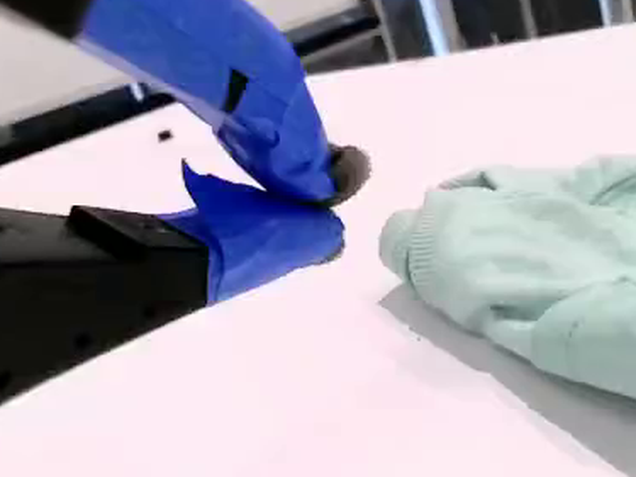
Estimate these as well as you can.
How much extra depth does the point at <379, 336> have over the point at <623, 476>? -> 8.0 centimetres.
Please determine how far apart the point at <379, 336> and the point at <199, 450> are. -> 5.7 centimetres.
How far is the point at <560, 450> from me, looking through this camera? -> 13.9 centimetres.
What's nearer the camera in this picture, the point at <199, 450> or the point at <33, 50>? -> The point at <199, 450>.
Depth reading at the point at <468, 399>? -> 16.5 centimetres.
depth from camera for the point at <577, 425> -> 14.4 centimetres.
